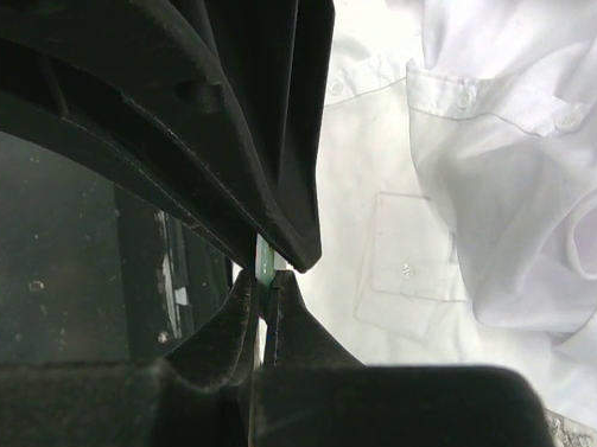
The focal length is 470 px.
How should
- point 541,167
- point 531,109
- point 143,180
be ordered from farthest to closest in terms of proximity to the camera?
point 531,109 → point 541,167 → point 143,180

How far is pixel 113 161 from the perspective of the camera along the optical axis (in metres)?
0.10

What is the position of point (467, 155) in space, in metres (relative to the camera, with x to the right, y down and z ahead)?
(0.091, -0.037, 0.254)

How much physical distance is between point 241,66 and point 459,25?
0.26 metres

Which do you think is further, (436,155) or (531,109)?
(436,155)

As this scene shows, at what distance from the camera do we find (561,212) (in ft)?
0.61

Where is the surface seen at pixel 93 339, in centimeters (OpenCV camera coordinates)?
(-21.2, 12.0, 47.6)

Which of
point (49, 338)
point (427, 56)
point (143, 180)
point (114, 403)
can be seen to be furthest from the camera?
point (49, 338)

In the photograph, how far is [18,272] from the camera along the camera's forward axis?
0.54 meters

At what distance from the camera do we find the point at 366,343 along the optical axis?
1.152ft

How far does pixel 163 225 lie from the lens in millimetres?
447

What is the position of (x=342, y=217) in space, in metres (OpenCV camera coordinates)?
(0.034, -0.005, 0.369)

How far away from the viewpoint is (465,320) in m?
0.31

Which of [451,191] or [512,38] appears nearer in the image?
[451,191]

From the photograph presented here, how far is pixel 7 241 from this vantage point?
554mm

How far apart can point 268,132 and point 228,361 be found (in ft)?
0.20

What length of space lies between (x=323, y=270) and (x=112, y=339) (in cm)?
24.0

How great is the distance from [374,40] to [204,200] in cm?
29.2

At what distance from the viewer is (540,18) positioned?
0.30 metres

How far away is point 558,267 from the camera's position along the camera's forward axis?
21.6 cm

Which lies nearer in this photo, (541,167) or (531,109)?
(541,167)

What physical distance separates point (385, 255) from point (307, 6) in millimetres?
249

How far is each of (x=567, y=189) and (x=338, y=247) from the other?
0.20m
